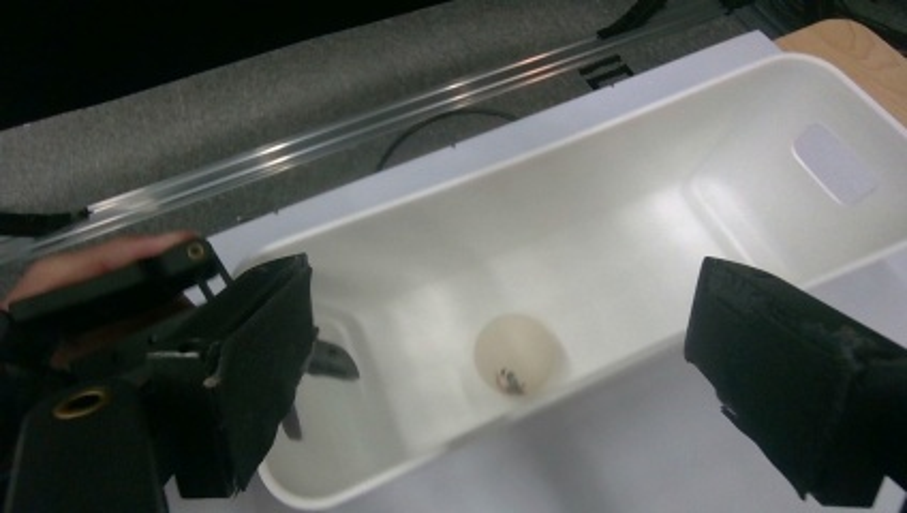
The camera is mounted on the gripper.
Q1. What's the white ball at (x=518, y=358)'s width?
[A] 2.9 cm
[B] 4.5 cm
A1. B

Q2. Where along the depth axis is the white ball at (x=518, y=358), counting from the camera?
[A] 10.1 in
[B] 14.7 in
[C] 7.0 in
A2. A

